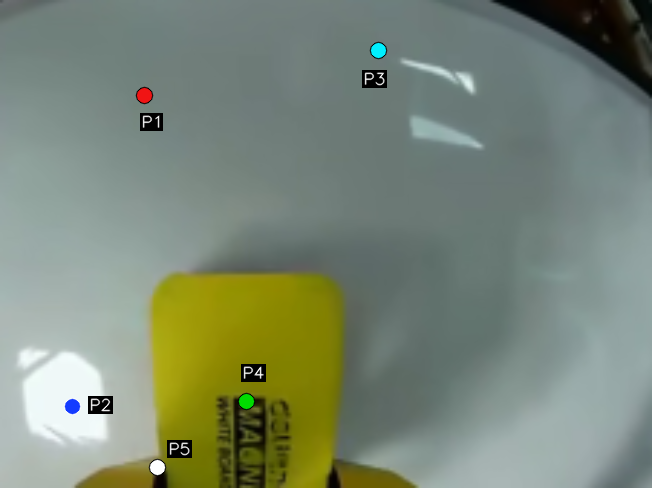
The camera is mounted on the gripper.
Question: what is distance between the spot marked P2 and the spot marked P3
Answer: Between the spot marked P2 and the spot marked P3, the distance is 18.0 cm.

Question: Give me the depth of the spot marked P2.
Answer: The spot marked P2 is at a depth of 10.0 cm.

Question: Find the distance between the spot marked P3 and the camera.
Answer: The spot marked P3 has a depth from the camera of 13.5 cm.

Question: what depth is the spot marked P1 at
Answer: In this image, the depth of the spot marked P1 is roughly 11.5 cm.

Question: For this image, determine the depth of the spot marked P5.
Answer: Along the camera's viewing axis, the spot marked P5 is 7.4 cm out.

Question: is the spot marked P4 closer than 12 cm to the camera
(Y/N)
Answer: Y.

